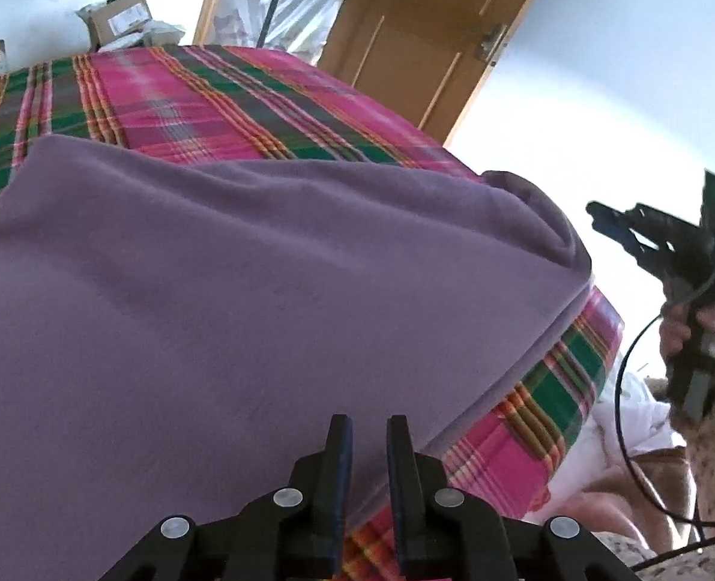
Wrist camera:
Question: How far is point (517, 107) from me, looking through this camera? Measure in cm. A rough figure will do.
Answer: 133 cm

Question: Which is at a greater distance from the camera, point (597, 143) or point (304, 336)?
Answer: point (597, 143)

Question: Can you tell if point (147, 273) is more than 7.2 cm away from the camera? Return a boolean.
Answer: true

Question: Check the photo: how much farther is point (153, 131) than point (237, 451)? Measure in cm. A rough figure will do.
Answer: 14 cm

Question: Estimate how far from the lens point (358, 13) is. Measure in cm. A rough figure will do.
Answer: 153 cm

